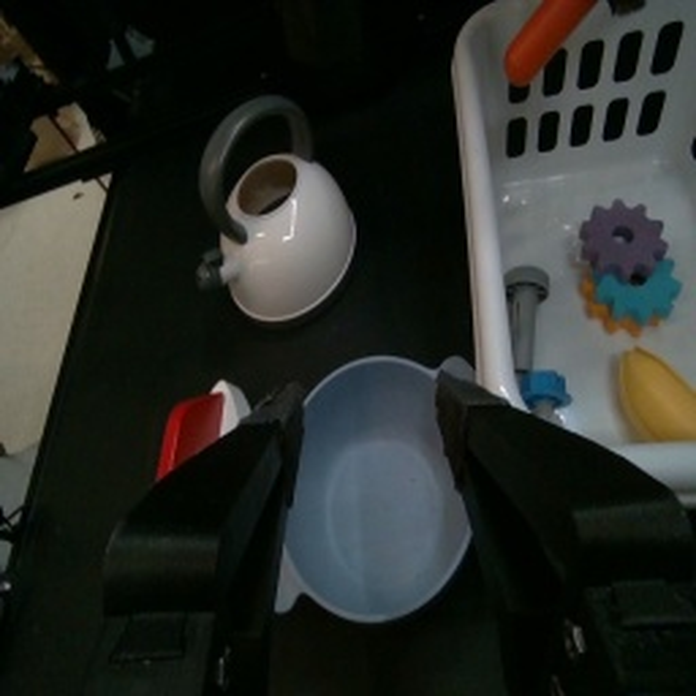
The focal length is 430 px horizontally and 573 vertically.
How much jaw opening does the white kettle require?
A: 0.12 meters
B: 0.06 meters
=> A
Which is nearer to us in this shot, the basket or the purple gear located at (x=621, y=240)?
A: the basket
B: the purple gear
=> B
